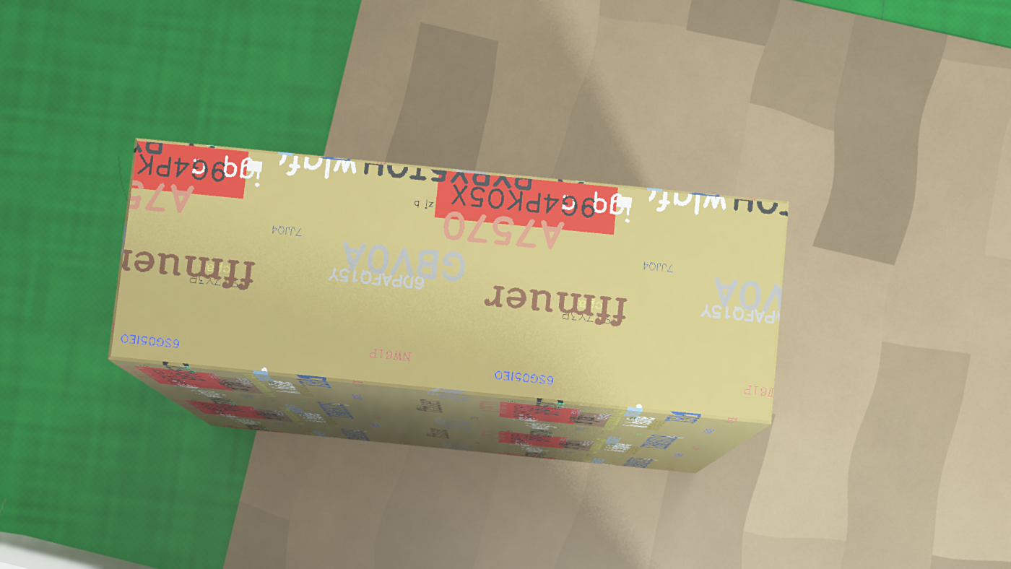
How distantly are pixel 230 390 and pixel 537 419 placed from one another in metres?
0.09

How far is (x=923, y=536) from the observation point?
768mm

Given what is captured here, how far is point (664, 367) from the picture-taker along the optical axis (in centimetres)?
56.4

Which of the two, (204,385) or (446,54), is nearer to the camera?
(204,385)

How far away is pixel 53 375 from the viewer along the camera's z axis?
30.56 inches

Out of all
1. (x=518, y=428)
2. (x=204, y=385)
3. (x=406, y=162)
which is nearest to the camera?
(x=204, y=385)

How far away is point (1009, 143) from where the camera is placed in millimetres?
789

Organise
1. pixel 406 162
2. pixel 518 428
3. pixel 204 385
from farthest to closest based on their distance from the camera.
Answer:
pixel 406 162 → pixel 518 428 → pixel 204 385

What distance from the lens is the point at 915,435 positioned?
2.538 ft

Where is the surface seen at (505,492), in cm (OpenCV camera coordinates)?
(0.0, 7.3, 77.0)

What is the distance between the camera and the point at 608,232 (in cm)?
56.9

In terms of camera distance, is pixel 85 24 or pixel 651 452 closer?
pixel 651 452

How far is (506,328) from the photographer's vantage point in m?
0.56

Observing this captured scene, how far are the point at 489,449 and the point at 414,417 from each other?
0.344ft

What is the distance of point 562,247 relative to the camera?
568 millimetres

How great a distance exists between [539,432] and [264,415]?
9.5 cm

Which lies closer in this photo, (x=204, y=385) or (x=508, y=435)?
(x=204, y=385)

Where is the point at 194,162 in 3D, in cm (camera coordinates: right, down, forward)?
(-8.1, -3.2, 57.1)

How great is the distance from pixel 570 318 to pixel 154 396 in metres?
0.26

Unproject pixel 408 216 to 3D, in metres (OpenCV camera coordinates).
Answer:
(-0.025, -0.018, 0.569)

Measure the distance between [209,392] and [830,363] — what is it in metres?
0.25

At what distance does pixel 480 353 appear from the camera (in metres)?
0.56

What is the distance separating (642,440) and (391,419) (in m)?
0.08
